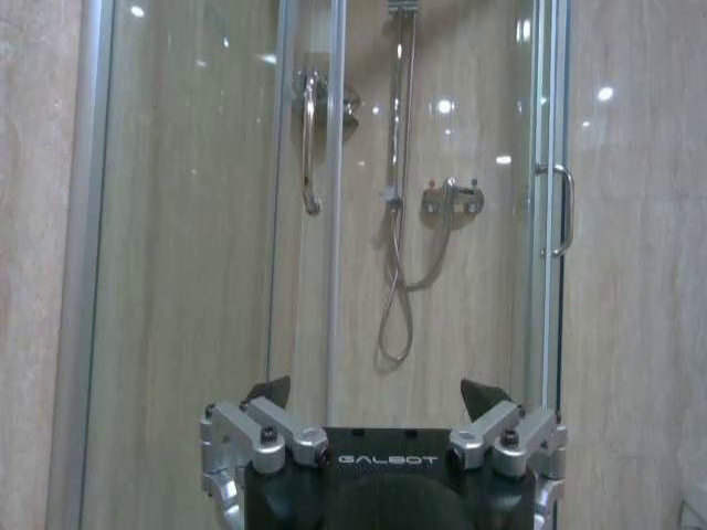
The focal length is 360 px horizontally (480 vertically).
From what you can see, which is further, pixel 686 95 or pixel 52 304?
pixel 686 95

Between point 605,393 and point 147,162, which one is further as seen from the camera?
point 605,393

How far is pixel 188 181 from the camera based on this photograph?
757 mm

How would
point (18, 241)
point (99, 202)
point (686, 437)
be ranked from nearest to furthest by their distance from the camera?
1. point (18, 241)
2. point (99, 202)
3. point (686, 437)

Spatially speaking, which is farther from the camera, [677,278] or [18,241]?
[677,278]

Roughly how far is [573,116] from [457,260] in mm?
497

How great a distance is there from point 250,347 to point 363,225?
0.533 meters

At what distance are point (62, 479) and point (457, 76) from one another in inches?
54.29

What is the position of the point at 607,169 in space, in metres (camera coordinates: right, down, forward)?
(0.796, -0.234, 1.166)

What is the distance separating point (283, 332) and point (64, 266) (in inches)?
29.56

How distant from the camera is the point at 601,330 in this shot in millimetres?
1137

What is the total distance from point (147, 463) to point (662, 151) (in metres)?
1.556

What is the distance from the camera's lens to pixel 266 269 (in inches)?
47.69

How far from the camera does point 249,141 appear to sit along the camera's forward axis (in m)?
1.108

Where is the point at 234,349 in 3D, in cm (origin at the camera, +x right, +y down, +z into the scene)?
(-35.4, 17.6, 101.0)

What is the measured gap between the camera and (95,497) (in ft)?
2.163

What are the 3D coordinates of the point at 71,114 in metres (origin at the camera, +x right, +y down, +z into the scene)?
(-0.528, -0.207, 0.653)

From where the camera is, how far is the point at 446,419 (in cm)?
124.6

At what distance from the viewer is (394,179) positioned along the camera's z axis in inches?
53.16

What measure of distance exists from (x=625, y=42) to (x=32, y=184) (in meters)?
1.583

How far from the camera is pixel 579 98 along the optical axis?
1180 millimetres

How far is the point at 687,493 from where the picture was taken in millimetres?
1040

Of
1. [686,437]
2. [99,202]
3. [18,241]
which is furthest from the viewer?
[686,437]
